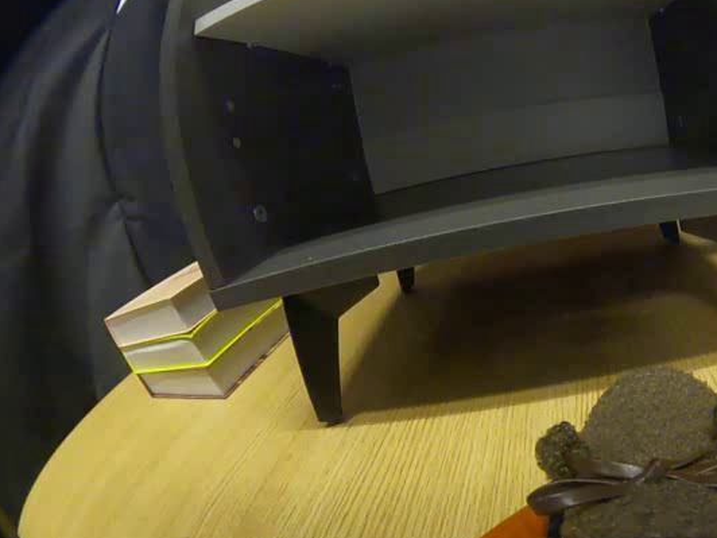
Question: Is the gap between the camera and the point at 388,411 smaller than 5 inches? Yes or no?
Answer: no

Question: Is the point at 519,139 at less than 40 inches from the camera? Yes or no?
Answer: yes

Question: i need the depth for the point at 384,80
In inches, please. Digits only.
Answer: 17.4

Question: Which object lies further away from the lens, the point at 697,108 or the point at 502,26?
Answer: point at 502,26

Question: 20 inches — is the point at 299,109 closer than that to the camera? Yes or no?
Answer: yes

